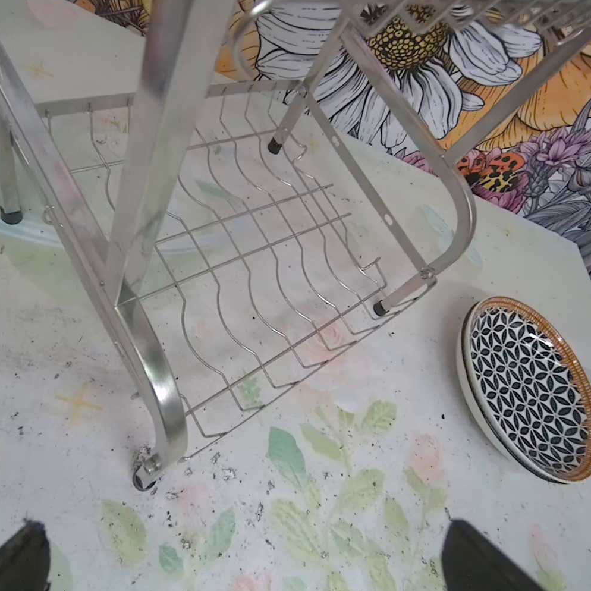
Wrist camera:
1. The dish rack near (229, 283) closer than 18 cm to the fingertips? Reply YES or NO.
NO
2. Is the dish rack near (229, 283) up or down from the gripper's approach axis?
down
